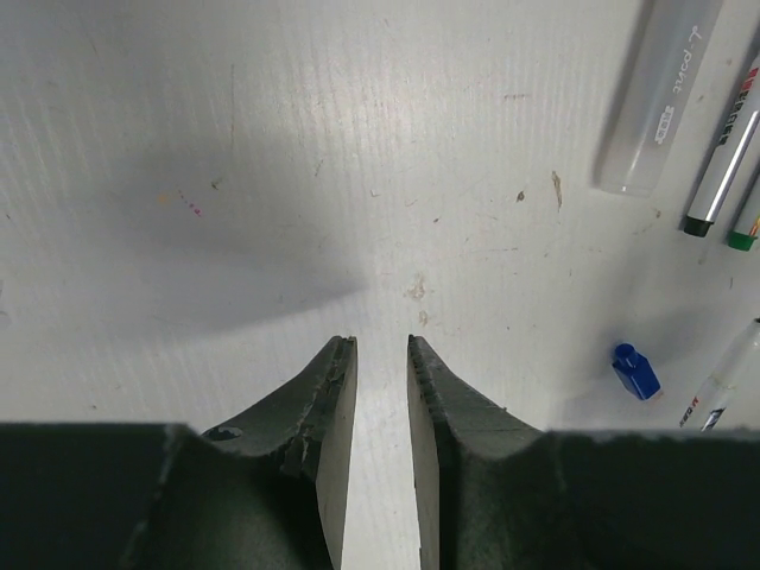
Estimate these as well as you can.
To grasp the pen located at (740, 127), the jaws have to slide right.
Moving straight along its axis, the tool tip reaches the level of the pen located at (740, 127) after 9.0cm.
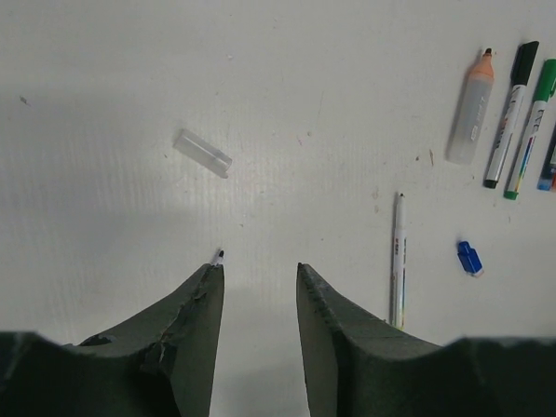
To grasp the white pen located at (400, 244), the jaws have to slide right.
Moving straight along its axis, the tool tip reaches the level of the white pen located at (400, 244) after 12.0cm.
